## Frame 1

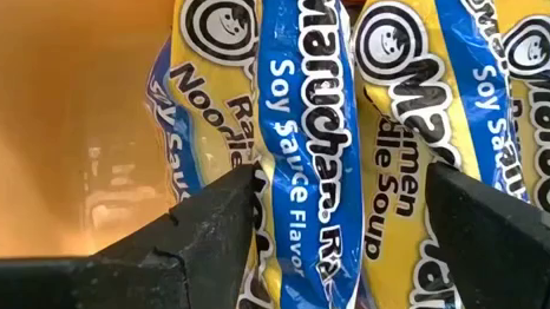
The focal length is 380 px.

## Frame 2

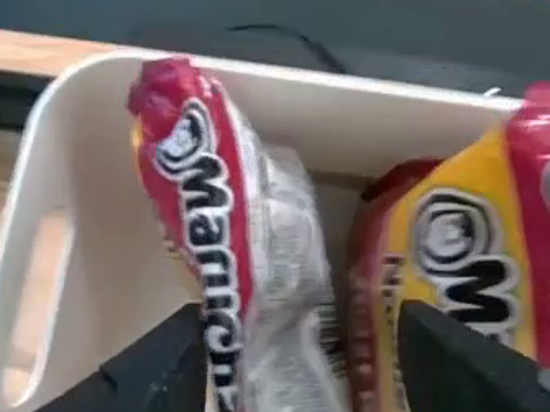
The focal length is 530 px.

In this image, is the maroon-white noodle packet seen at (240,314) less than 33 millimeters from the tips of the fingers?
yes
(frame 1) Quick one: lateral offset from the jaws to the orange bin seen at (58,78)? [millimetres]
119 left
